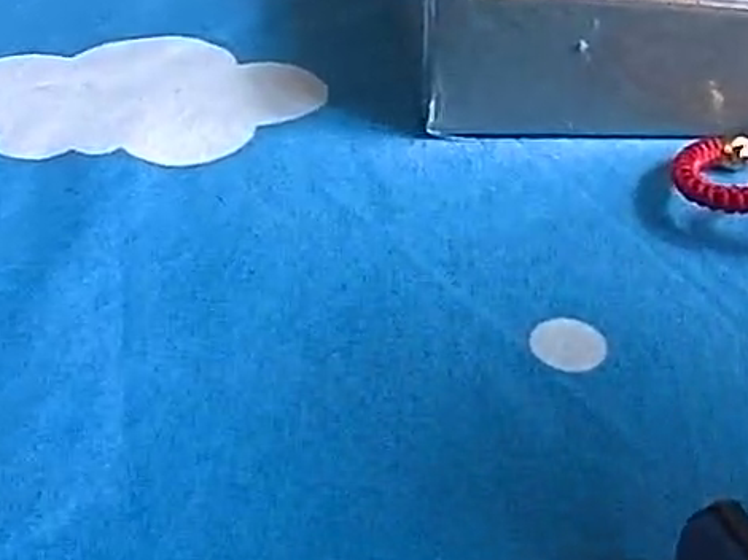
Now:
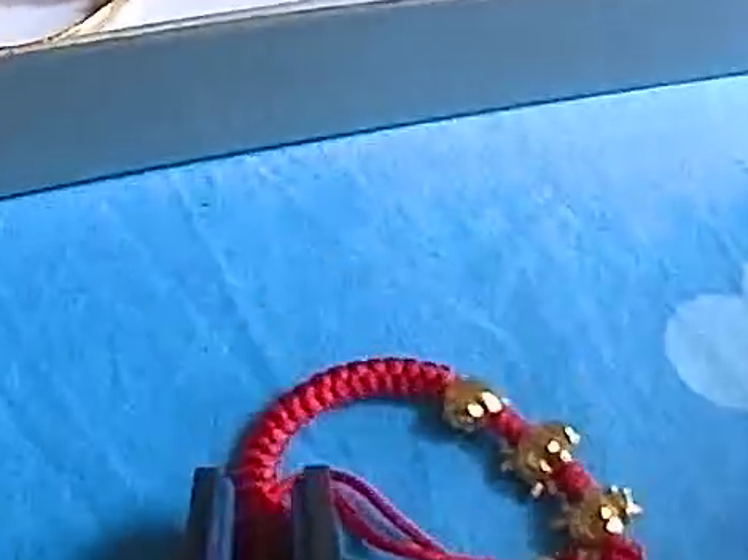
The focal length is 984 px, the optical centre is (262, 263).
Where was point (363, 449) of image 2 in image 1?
out of view
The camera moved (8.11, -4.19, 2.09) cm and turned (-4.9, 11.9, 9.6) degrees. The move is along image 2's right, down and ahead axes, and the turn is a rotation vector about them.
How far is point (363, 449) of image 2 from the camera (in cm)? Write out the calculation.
Same point in image 1: out of view, so can't triangulate
Depth by eye: about 14.3 cm
